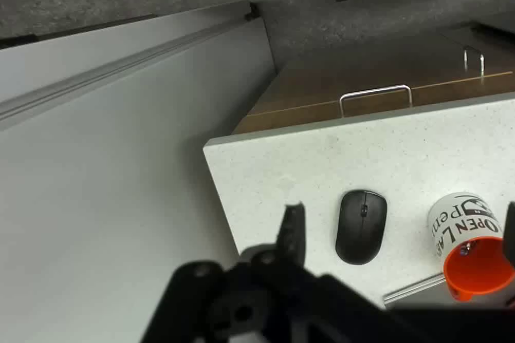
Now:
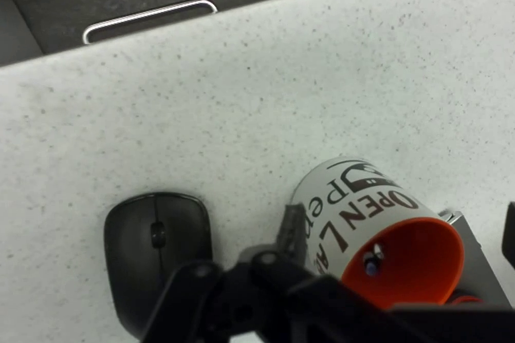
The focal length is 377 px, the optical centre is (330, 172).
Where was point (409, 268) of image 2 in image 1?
[489, 263]
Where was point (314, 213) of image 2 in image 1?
[442, 220]
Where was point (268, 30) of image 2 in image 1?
[439, 123]
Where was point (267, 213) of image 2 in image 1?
[415, 213]
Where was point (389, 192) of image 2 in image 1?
[485, 220]
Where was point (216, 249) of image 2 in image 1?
[386, 224]
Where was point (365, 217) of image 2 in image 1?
[467, 229]
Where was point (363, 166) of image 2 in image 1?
[476, 201]
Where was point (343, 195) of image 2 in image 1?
[459, 215]
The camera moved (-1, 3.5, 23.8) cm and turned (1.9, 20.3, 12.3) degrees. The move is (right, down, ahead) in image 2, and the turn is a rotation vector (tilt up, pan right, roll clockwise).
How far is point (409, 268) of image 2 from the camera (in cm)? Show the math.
In image 1: (489, 263)
Lens distortion: small
Without the rotation = (489, 263) rotated by (-1.9, -20.3, -12.3) degrees = (364, 248)
Disparity in x = 364 − 409 = -45 px
Pixels from centre = 364 − 330 = 34 px
Depth = (focal length × move right − pixels from centre × move ahead) / disparity = (377 × (-1) − 34 × 23.8) / (-45) = (-377 − 809.2) / (-45) = -1186.2 / (-45) = 26.4 cm
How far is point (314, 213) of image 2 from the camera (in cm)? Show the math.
In image 1: (442, 220)
Lens distortion: small
Without the rotation = (442, 220) rotated by (-1.9, -20.3, -12.3) degrees = (315, 220)
Disparity in y = 220 − 213 = 7 px, too small to triangulate
Depth ≈ 24.4 cm
